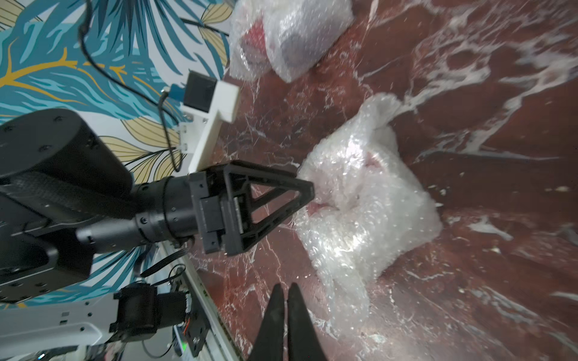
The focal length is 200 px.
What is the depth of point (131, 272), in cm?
69.1
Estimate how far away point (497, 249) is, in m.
0.17
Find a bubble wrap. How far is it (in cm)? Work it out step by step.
Position in the image: (370, 216)
Edge pixels: (299, 237), (427, 192)
Apparent span = sqrt((427 - 299)^2 + (237 - 192)^2) = 136 px
Physical span: about 10.8 cm
Distance from the camera = focal length * physical span / apparent span = 200 * 10.8 / 136 = 15.9 cm
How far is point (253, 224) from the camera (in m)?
0.17
